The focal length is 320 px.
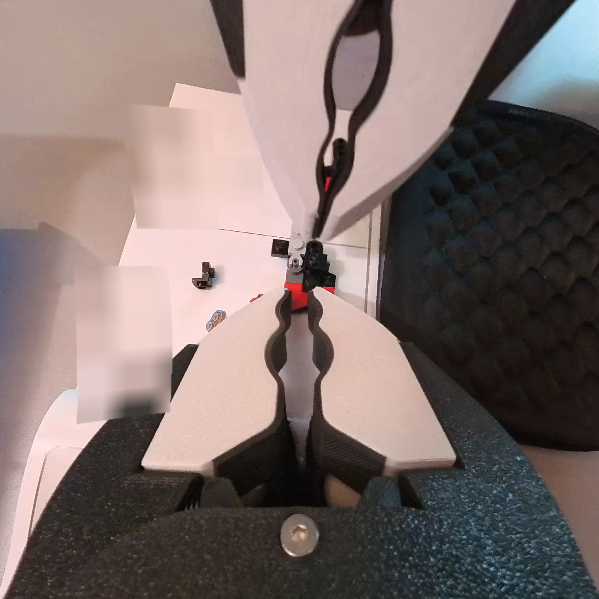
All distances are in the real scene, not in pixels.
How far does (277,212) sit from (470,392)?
0.124 metres

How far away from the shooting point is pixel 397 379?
0.081 meters

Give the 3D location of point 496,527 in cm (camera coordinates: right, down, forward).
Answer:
(3.3, 3.8, 5.2)

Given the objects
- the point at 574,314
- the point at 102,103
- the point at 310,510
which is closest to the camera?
the point at 310,510

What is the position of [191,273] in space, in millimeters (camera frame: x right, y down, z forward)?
(-52, -12, 156)

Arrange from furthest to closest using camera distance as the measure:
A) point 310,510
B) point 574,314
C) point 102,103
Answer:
point 102,103 > point 574,314 > point 310,510

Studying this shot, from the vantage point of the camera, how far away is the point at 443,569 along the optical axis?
44mm

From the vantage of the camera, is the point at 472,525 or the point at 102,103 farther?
the point at 102,103

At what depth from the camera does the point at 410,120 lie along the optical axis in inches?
3.49

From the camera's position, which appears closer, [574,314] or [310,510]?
[310,510]

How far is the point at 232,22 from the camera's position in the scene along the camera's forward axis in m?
0.078

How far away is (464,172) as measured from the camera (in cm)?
16.4

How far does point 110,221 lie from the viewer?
0.538 ft

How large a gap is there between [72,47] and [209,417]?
0.829 ft

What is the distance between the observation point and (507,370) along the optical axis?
0.131m

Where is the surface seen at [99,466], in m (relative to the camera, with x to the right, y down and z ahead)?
(-0.040, 0.034, 0.062)

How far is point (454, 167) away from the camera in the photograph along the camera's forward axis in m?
0.165

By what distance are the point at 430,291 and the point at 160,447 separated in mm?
121

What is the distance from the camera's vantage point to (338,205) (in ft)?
0.351

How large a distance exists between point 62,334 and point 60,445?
52 millimetres

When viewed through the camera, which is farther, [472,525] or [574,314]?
[574,314]

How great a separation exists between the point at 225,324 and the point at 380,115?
76mm
